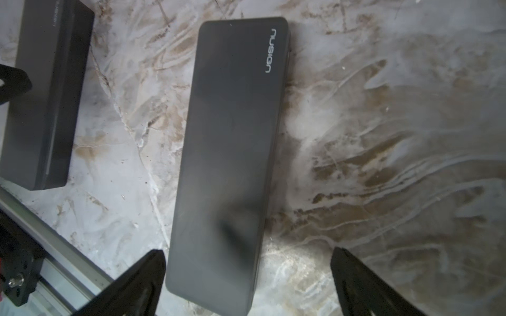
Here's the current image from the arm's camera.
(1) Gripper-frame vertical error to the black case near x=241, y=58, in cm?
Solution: 9.0 centimetres up
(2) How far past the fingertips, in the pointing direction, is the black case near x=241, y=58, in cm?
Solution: 7.7 centimetres
